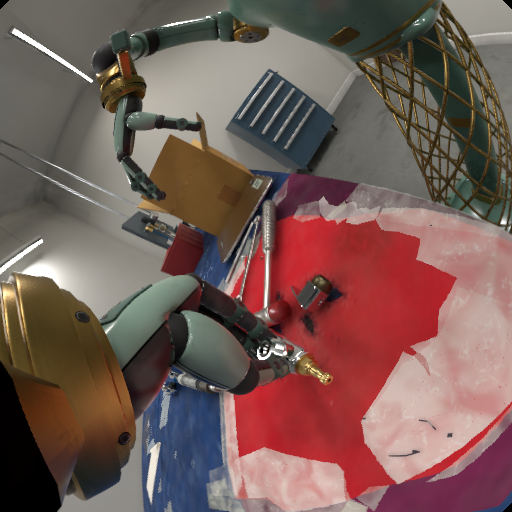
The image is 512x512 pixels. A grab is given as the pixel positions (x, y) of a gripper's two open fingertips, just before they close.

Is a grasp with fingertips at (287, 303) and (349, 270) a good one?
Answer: No

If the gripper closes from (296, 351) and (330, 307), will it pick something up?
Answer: No

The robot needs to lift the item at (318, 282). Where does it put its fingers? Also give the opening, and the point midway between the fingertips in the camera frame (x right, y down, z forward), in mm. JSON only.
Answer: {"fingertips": [[300, 309], [331, 266]], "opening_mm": 54, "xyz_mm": [58, 32, 202]}

